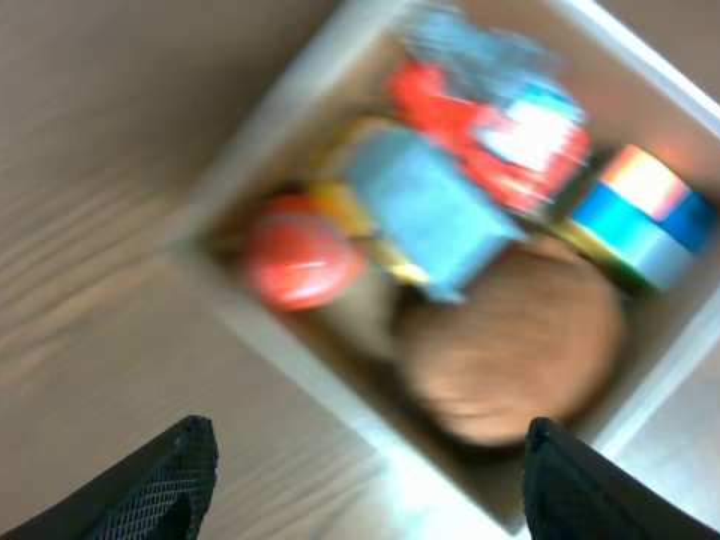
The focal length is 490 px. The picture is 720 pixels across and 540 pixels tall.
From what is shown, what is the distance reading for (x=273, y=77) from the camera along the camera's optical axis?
0.989 feet

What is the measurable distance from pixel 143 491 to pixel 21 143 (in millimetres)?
317

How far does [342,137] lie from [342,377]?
0.120 metres

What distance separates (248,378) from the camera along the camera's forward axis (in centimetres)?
29.5

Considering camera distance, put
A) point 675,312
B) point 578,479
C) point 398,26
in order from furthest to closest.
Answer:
1. point 675,312
2. point 398,26
3. point 578,479

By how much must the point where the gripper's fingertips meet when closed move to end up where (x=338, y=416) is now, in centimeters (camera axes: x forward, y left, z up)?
(19.8, 1.2, -5.4)

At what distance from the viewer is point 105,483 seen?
0.221 feet

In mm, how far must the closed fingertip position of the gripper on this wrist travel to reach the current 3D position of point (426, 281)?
138

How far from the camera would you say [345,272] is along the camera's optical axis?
0.236 m

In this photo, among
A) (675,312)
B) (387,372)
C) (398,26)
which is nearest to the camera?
(398,26)

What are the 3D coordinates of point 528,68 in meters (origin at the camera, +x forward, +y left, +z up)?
(0.218, -0.076, 0.091)

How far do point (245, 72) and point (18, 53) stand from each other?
147 millimetres

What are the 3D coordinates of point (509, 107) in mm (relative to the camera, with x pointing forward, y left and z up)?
(223, -68, 75)

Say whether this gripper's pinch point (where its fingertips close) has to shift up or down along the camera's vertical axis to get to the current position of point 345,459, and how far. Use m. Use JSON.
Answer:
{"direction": "down", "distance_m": 0.080}

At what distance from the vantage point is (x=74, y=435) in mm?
298

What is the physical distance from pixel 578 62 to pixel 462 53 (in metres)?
0.058

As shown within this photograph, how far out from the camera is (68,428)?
0.298 m

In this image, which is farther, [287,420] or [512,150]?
[287,420]

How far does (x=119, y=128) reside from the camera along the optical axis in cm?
30.4

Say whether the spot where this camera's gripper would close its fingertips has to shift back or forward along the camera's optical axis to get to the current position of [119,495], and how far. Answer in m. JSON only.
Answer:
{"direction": "back", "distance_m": 0.029}

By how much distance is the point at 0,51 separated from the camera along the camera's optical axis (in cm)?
30.8

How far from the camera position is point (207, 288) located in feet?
0.978

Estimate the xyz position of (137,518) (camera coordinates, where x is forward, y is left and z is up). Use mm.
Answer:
(71, 33, -37)

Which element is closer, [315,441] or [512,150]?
[512,150]

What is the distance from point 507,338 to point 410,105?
11.9 centimetres

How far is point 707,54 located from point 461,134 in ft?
0.619
